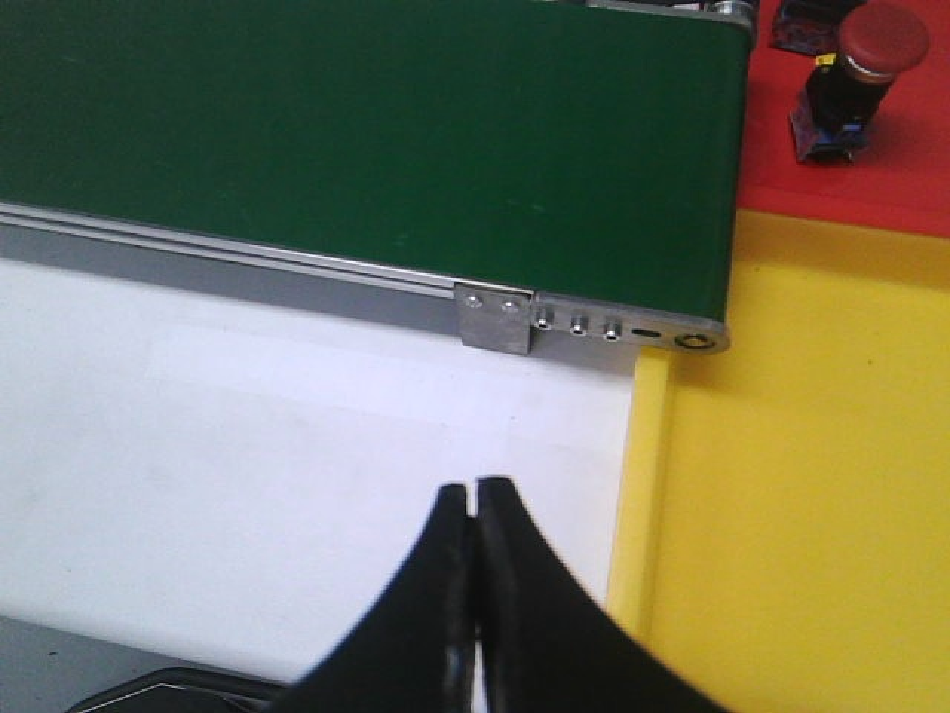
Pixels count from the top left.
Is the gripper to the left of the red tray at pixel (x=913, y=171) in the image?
yes
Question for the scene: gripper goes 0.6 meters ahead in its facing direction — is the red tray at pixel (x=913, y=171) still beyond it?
no
